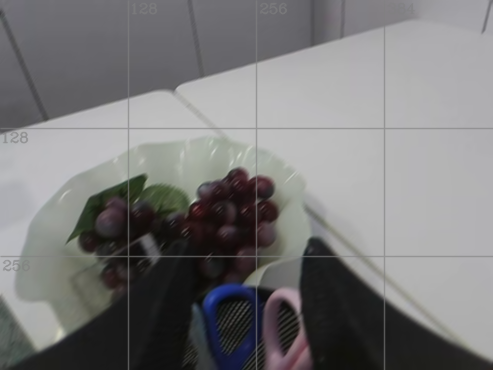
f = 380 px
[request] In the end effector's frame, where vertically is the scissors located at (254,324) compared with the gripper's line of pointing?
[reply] Down 0.055 meters
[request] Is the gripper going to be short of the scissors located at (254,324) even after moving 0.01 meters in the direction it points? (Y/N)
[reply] Y
